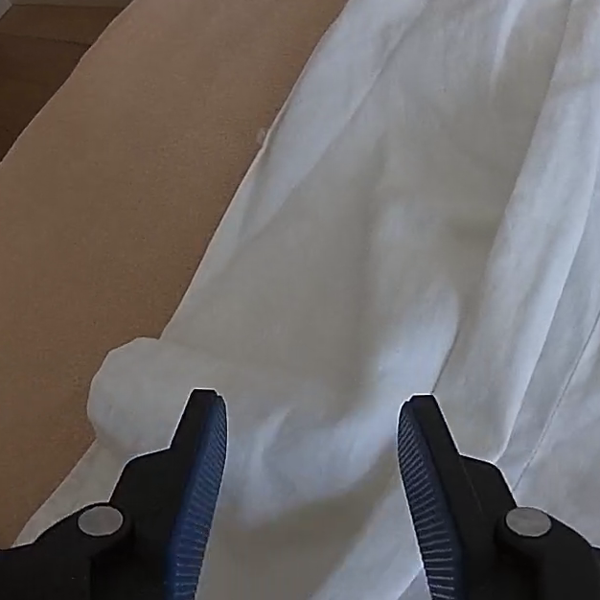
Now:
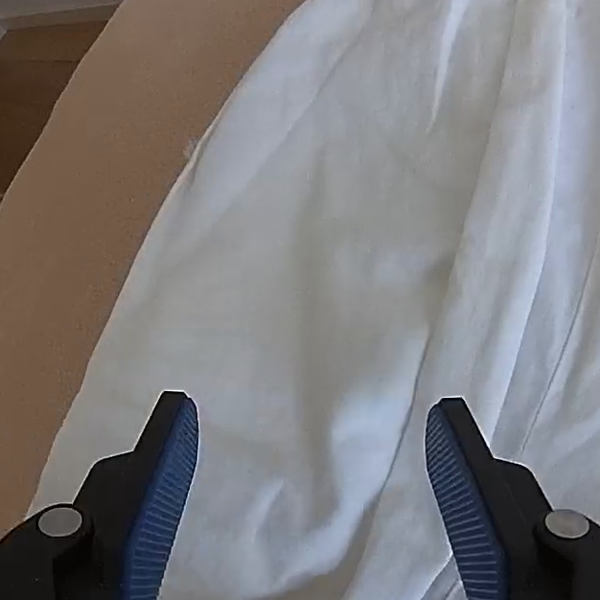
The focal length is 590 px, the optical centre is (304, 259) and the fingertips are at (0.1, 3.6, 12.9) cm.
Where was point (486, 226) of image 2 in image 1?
[536, 188]
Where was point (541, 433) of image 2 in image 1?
[573, 394]
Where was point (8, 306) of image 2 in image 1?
[9, 247]
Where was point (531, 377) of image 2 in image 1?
[567, 339]
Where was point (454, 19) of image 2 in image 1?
[511, 13]
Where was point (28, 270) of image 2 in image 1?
[36, 213]
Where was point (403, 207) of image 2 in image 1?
[454, 178]
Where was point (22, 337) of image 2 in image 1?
[22, 279]
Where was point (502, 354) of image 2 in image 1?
[542, 314]
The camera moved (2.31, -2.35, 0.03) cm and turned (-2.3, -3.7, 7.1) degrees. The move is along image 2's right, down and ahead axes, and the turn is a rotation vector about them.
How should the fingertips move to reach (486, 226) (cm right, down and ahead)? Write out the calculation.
In image 1: (536, 188)
Lens distortion: noticeable, but triangulation still works here
Corrected for the turn = (536, 188) rotated by (2.3, 3.7, -7.1) degrees = (570, 130)
Shift in y = 130 − 226 = -96 px
Pixels from centre = 130 − 259 = -129 px
Depth = (focal length × move down − pixels from centre × move ahead) ÷ shift = (590 × (-2.35) − (-129) × 0.03) ÷ (-96) = (-1386.5 − (-3.87)) ÷ (-96) = -1382.63 ÷ (-96) = 14.4 cm
Right of the camera = (x − centre x) × depth ÷ focal length = (486 − 304) × 14.4 ÷ 590 = 4.4 cm
Down from the camera = (y − centre y) × depth ÷ focal length = (226 − 259) × 14.4 ÷ 590 = -0.8 cm
Offset = (right, down, depth) − fingertips = (4.4, -0.8, 14.4) − (0.1, 3.6, 12.9) = (4.3, -4.4, 1.5) cm
Between the fingers? no
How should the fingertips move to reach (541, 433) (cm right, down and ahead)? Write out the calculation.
In image 1: (573, 394)
Lens distortion: noticeable, but triangulation still works here
Corrected for the turn = (573, 394) rotated by (2.3, 3.7, -7.1) degrees = (632, 336)
Shift in y = 336 − 433 = -97 px
Pixels from centre = 336 − 259 = 77 px
Depth = (focal length × move down − pixels from centre × move ahead) ÷ shift = (590 × (-2.35) − 77 × 0.03) ÷ (-97) = (-1386.5 − 2.31) ÷ (-97) = -1388.81 ÷ (-97) = 14.3 cm
Right of the camera ≈ 6.3 cm
Down from the camera ≈ 4.6 cm
Offset = (right, down, depth) − fingertips = (6.3, 4.6, 14.3) − (0.1, 3.6, 12.9) = (6.2, 1.0, 1.4) cm
Between the fingers? no
